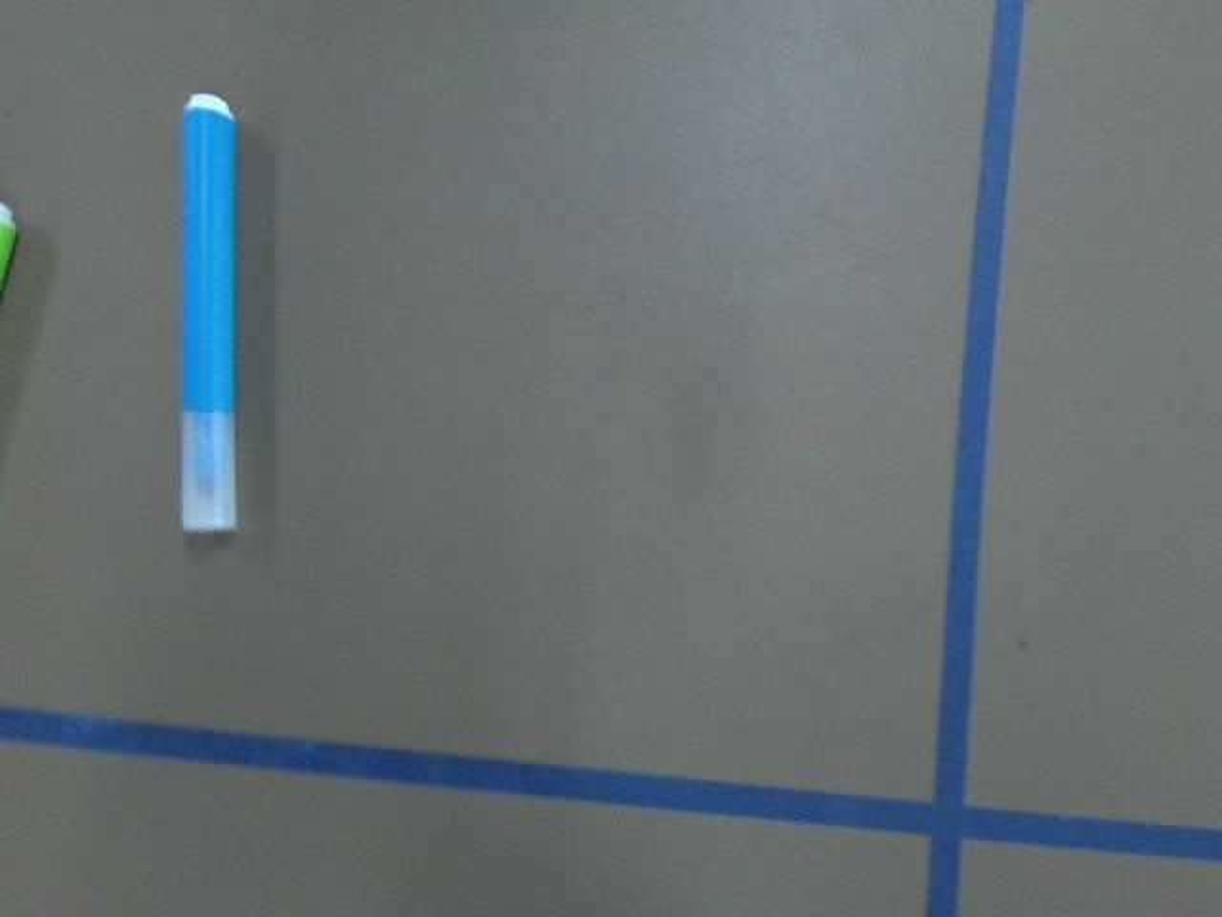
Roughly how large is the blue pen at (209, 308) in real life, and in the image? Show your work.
Physical span ~ 13.0 cm
Edge pixels: (209, 96), (209, 530)
Span in pixels = 530 - 96 = 434 px
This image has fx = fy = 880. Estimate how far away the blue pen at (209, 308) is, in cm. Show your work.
Depth = focal length * physical span / span in pixels = 880 * 13.0 / 434 = 26.4 cm
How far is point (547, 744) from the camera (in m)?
0.247
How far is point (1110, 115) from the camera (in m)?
0.266
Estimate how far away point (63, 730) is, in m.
0.247
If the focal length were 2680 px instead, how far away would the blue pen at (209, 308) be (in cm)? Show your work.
Depth = focal length * physical span / span in pixels = 2680 * 13.0 / 434 = 80.3 cm
